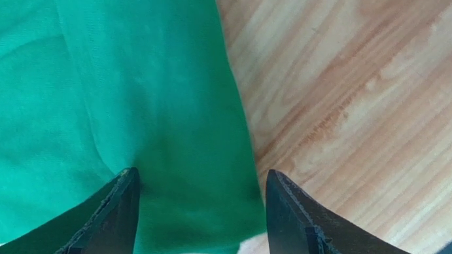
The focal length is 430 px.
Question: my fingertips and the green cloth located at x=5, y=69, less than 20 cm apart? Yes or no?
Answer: yes

